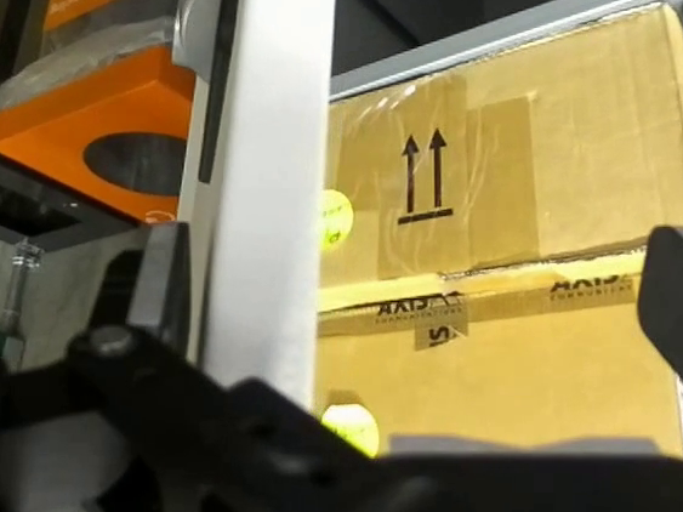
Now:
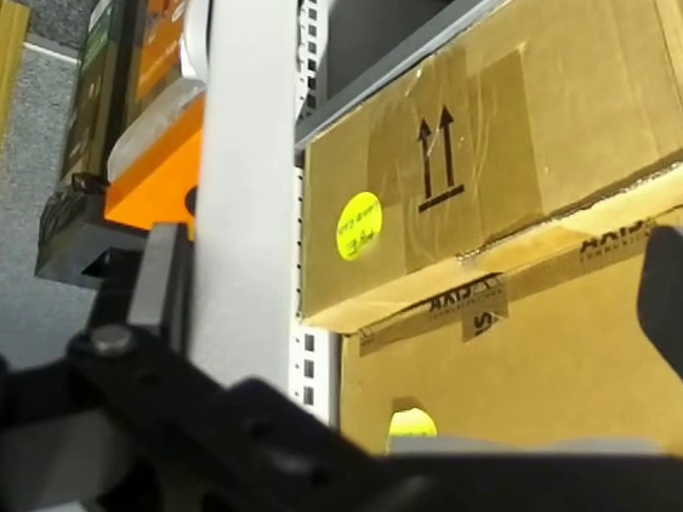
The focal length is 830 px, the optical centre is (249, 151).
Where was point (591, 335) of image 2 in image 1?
[556, 368]
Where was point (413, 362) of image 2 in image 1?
[354, 359]
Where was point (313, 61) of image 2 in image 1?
hidden
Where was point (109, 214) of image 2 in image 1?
out of view
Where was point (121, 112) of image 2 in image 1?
[17, 35]
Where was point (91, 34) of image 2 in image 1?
out of view
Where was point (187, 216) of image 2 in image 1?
[79, 162]
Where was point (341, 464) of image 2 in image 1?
on the gripper
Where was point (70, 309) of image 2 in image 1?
out of view
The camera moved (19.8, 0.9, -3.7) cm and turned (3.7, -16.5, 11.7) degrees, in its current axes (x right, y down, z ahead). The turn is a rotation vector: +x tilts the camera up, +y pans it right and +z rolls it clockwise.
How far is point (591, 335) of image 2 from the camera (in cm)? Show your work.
Match in image 1: (556, 368)
Lens distortion: small
Without the rotation = (556, 368) rotated by (-3.7, 16.5, -11.7) degrees = (933, 363)
Shift in x = 933 - 591 = 342 px
Pixels from centre = 933 - 249 = 684 px
Depth = (focal length × move right - pixels from centre × move ahead) / shift = (830 × 19.8 - 684 × (-3.7)) / 342 = (16434 - (-2530.8)) / 342 = 18964.8 / 342 = 55.5 cm
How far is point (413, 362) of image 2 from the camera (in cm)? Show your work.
Match in image 1: (354, 359)
Lens distortion: small
Without the rotation = (354, 359) rotated by (-3.7, 16.5, -11.7) degrees = (669, 384)
Shift in x = 669 - 413 = 256 px
Pixels from centre = 669 - 249 = 420 px
Depth = (focal length × move right - pixels from centre × move ahead) / shift = (830 × 19.8 - 420 × (-3.7)) / 256 = (16434 - (-1554)) / 256 = 17988 / 256 = 70.3 cm
